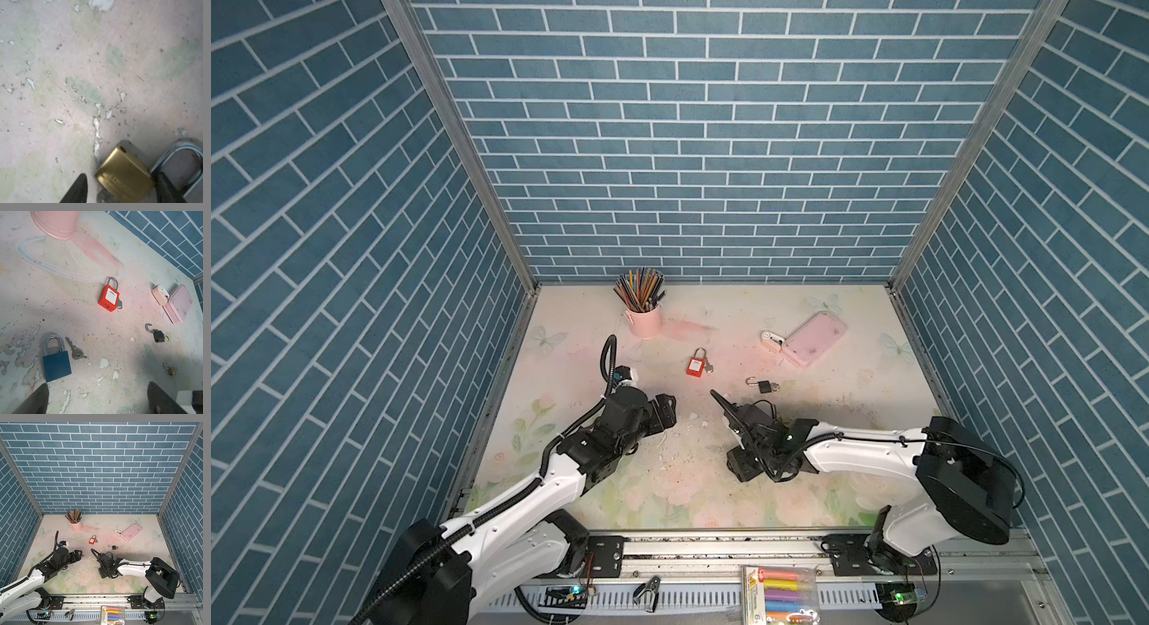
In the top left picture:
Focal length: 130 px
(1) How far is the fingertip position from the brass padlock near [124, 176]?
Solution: 0.6 centimeters.
